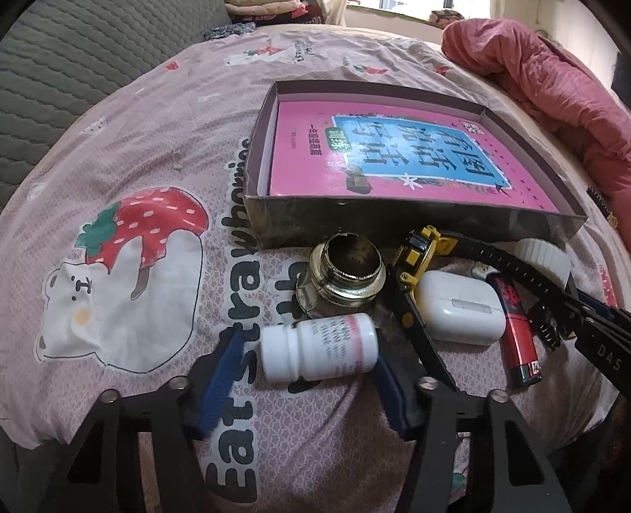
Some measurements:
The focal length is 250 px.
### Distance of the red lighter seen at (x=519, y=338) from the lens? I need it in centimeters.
Somewhere near 11.0 cm.

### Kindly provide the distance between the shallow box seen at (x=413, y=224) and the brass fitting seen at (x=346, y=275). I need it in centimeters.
Best guess: 5.9 cm.

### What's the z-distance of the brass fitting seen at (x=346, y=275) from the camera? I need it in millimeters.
I'd say 106 mm.

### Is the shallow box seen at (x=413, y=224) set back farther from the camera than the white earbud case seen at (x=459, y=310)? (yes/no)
Yes.

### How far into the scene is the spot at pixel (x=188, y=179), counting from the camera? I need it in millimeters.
I'd say 186 mm.

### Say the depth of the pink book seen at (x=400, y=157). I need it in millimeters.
That's 201 mm.

